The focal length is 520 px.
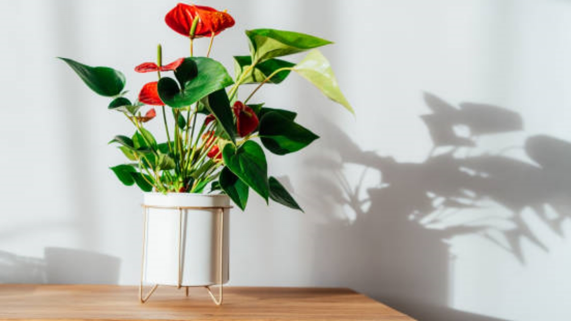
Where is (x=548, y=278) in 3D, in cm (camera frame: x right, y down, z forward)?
(63, 28, 124)

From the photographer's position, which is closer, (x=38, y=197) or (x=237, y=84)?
(x=237, y=84)

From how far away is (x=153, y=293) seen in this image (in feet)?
3.30

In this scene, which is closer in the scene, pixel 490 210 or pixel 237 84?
pixel 237 84

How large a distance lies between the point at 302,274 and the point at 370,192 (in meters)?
0.25

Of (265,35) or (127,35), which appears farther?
(127,35)

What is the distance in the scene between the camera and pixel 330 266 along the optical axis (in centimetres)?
121

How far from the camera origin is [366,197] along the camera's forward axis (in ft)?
4.01

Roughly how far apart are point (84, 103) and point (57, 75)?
0.29 feet

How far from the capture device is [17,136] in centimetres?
116

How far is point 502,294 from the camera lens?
123 cm

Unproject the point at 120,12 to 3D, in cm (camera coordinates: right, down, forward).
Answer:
(-38, -34, 119)

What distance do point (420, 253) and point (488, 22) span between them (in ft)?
1.92

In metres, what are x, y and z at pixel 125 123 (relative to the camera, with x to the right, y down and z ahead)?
(-0.36, -0.08, 1.18)

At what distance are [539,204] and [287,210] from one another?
609mm

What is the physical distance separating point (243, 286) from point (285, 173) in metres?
0.27

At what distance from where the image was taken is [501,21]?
127 cm

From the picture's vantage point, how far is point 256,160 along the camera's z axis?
82 centimetres

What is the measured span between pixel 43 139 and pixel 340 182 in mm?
683

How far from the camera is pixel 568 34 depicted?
128cm

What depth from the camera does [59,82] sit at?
117 centimetres
